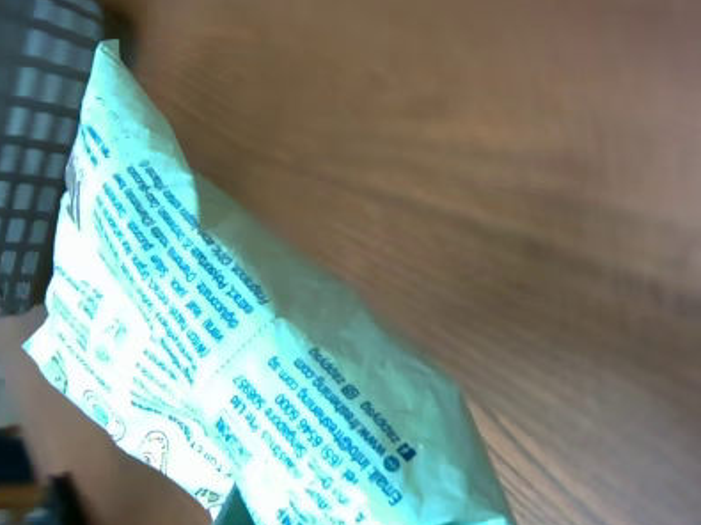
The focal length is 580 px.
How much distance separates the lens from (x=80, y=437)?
1.892 ft

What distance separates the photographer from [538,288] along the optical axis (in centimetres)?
25.7

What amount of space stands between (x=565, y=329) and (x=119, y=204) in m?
0.206

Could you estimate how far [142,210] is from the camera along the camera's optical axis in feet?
0.291

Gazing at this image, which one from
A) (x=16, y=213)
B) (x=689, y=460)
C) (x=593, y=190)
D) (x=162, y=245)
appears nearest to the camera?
(x=162, y=245)

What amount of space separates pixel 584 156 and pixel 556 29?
6.0cm

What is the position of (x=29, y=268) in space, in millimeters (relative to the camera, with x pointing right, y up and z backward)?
(-338, -6, -582)

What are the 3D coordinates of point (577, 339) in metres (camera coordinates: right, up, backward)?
(0.093, -0.032, -0.244)

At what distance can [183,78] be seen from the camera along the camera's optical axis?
47.7cm

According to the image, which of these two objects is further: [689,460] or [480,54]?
[480,54]

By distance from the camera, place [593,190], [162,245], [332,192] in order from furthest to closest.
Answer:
1. [332,192]
2. [593,190]
3. [162,245]

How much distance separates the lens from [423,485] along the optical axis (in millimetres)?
69

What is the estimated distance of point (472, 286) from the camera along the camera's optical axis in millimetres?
279

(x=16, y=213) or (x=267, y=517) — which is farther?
(x=16, y=213)

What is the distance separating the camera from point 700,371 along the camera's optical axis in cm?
21.4

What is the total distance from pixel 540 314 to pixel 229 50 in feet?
1.014

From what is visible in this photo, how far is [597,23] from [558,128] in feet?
0.145

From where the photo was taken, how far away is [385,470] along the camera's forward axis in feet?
0.225

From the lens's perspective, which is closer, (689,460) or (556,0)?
(689,460)

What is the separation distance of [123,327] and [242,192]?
1.068 feet

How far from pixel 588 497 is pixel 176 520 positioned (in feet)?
1.084

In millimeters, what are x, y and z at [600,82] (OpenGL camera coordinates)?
(103, 74, -245)

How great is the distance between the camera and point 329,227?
1.137 ft
